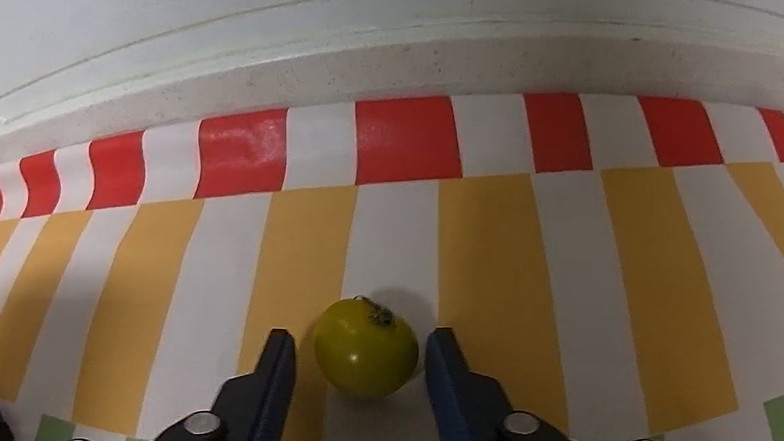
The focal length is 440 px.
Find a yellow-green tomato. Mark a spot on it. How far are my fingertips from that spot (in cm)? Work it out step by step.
Where the fingertips would meet: pixel (364, 343), depth ≈ 12.9 cm
Yellow-green tomato: pixel (365, 346), depth ≈ 11.0 cm
Ahead = object depth - fingertip depth = 11.0 - 12.9 = -1.9 cm
Right of the fingertips ≈ 0.0 cm
Down from the fingertips ≈ -0.5 cm
Total distance = √(ahead² + right² + down²) = √((-1.9)² + 0.0² + (-0.5)²) = 2.0 cm
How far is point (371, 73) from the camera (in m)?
0.18
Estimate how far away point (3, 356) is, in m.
0.15
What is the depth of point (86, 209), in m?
0.20
